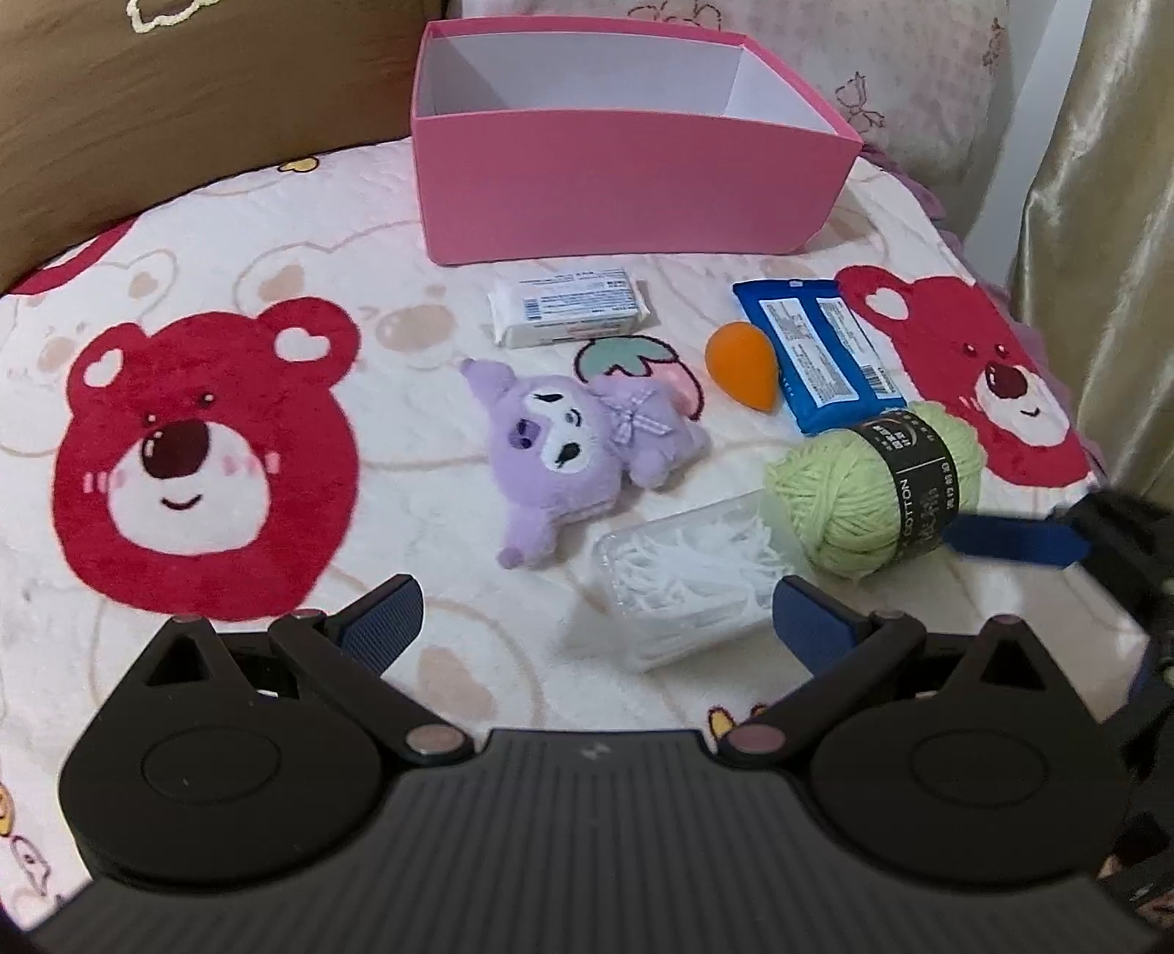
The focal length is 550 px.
- true width of the orange makeup sponge at pixel (739, 356): 5.1 centimetres
- the white tissue packet at pixel (572, 306) longest visible dimension: 8.7 centimetres
- the purple plush toy at pixel (564, 442) camera depth: 24.2 centimetres
